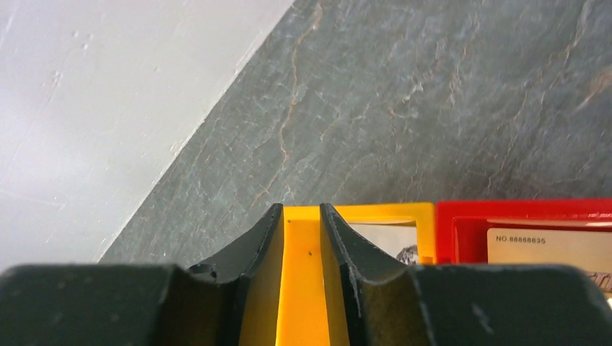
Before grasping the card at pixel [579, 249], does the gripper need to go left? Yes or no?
no
